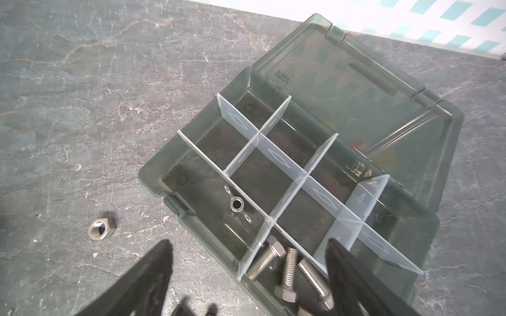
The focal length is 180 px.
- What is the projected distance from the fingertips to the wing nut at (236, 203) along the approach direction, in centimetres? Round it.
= 12
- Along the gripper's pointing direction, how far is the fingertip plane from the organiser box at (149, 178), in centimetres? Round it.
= 12
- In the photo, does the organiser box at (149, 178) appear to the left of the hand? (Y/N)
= Y
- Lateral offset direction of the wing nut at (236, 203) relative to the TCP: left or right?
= left
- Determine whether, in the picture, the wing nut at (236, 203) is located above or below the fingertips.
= above
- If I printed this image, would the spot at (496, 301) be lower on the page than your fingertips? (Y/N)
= Y
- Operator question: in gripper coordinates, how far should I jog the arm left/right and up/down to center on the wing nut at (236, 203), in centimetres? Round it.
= left: 1 / down: 7
